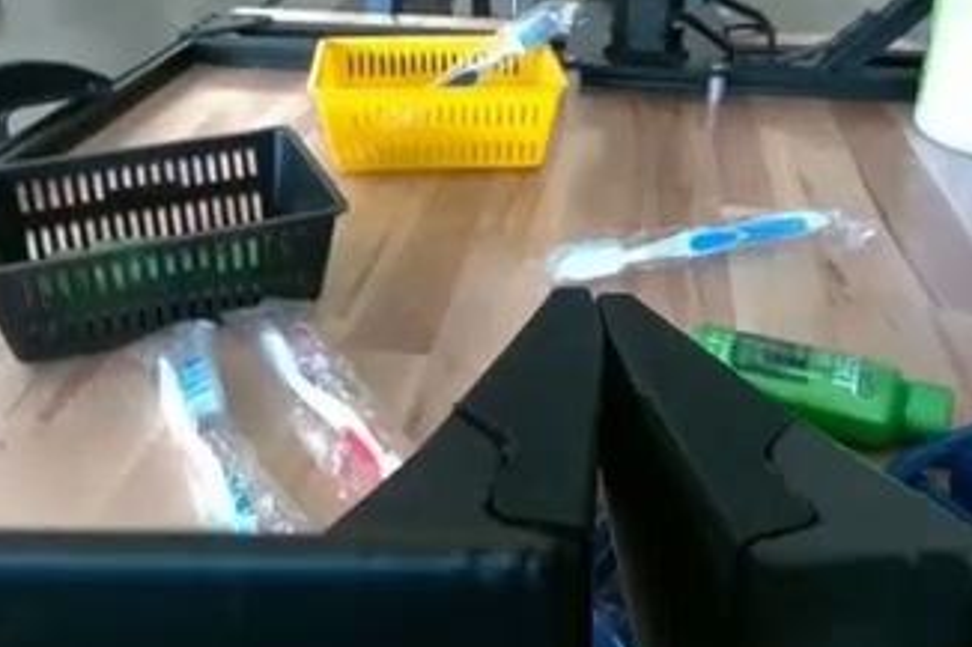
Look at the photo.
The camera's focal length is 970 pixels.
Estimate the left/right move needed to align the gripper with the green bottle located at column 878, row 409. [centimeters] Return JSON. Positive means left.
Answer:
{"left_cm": -12.5}
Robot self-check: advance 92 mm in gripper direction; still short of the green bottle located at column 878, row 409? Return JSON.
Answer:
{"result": true}
